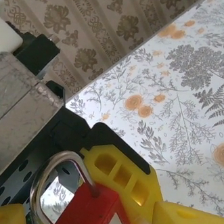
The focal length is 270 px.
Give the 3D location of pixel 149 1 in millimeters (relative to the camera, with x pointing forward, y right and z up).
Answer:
(704, 96, 288)

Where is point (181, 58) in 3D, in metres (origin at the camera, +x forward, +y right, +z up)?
(0.579, 0.145, 0.115)

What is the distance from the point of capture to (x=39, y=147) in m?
0.125

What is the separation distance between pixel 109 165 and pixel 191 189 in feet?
0.980

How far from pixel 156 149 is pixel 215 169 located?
0.100 metres

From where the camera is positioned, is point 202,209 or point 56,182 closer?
point 202,209

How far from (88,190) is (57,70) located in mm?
607

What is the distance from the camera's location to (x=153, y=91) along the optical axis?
1.820 ft

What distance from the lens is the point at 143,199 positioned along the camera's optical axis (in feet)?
0.448

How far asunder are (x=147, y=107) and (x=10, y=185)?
0.438m

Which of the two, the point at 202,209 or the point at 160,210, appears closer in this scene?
the point at 160,210

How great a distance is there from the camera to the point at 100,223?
0.115 m

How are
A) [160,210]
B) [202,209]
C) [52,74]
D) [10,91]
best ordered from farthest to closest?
[52,74]
[202,209]
[160,210]
[10,91]

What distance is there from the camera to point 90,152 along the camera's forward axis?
0.132 meters

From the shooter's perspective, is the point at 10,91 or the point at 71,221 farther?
the point at 71,221

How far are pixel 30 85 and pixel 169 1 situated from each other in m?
0.743

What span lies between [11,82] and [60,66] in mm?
649

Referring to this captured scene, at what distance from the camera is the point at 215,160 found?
0.409 m

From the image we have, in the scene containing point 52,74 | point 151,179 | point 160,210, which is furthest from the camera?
point 52,74

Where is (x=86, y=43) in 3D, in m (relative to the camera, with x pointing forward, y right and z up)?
(0.693, -0.067, 0.179)

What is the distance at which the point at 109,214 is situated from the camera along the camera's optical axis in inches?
4.67

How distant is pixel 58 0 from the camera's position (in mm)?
604

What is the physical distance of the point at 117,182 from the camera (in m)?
0.131
